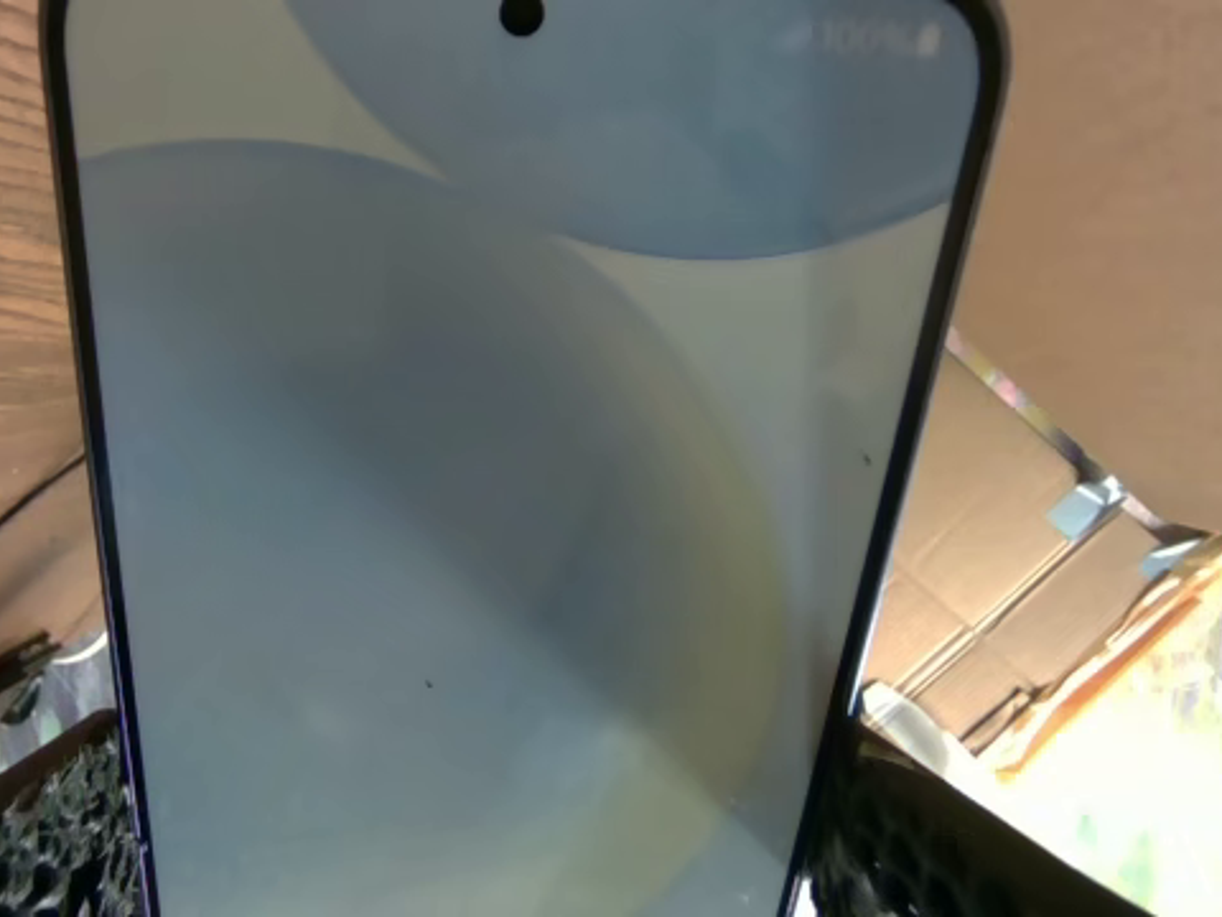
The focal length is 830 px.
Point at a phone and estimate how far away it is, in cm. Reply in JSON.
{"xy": [518, 250], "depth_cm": 7.0}
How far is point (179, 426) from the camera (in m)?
0.076
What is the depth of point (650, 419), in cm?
7.4
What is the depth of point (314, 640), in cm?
8.3
